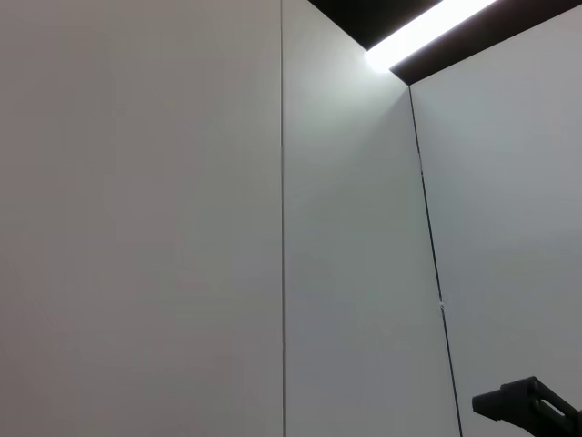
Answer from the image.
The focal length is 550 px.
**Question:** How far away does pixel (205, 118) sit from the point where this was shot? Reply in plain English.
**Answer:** Looking through the camera, pixel (205, 118) is about 67.2 centimeters away.

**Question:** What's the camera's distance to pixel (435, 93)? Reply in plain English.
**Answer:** The camera is separated from pixel (435, 93) by 113.9 centimeters.

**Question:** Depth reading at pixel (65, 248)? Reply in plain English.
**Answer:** From the lens, pixel (65, 248) is about 48.4 centimeters away.

